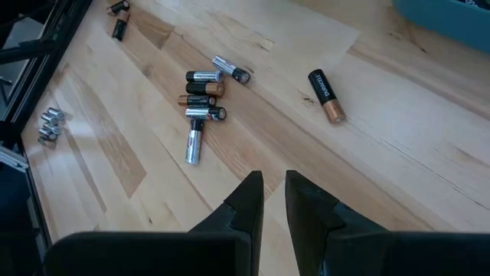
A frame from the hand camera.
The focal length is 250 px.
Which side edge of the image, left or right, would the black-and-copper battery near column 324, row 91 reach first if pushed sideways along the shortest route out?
right
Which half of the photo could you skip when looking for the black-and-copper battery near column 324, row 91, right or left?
left
